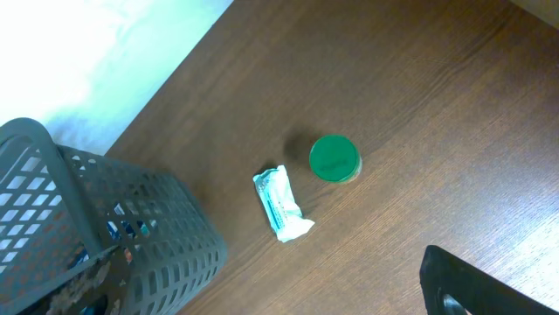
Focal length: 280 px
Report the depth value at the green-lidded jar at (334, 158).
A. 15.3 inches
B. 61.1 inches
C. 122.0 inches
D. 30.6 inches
A
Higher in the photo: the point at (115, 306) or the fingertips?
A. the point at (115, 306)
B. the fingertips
B
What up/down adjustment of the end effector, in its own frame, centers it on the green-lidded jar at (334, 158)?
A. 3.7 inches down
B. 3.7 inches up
A
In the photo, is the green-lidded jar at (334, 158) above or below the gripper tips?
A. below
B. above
B
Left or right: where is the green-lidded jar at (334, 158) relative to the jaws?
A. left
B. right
B
